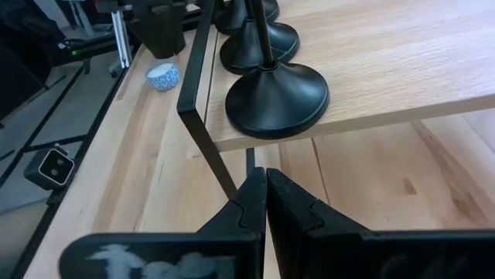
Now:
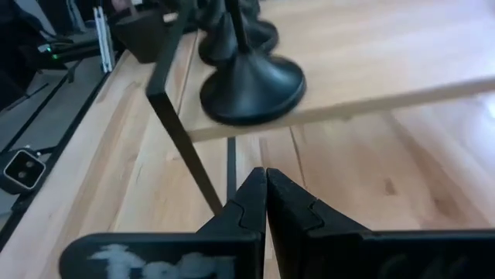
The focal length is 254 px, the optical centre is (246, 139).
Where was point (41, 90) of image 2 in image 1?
[59, 82]
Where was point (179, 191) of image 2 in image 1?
[200, 189]
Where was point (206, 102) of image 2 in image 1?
[232, 114]
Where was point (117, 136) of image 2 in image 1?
[138, 133]
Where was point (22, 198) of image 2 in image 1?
[55, 193]
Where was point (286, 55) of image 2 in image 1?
[309, 64]
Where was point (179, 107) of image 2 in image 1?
[205, 117]
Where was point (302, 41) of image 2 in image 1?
[323, 46]
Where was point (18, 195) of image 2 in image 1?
[51, 191]
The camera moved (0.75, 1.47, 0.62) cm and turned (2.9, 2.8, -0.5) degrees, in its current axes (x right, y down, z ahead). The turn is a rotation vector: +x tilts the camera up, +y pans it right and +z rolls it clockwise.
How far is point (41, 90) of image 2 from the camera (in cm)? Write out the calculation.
In image 1: (59, 82)
Lens distortion: small
Corrected for the turn = (59, 82) rotated by (-2.9, -2.8, 0.5) degrees = (42, 92)
Shift in y = 92 - 90 = 2 px, too small to triangulate
Depth by eye: about 246.0 cm
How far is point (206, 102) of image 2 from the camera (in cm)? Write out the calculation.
In image 1: (232, 114)
Lens distortion: small
Corrected for the turn = (232, 114) rotated by (-2.9, -2.8, 0.5) degrees = (220, 127)
Shift in y = 127 - 102 = 25 px
Pixels from centre = 127 - 139 = -12 px
Depth = (focal length * move down - pixels from centre * move ahead) / shift = (254 * 1.47 - (-12) * 0.62) / 25 = (373.38 - (-7.44)) / 25 = 380.82 / 25 = 15.2 cm
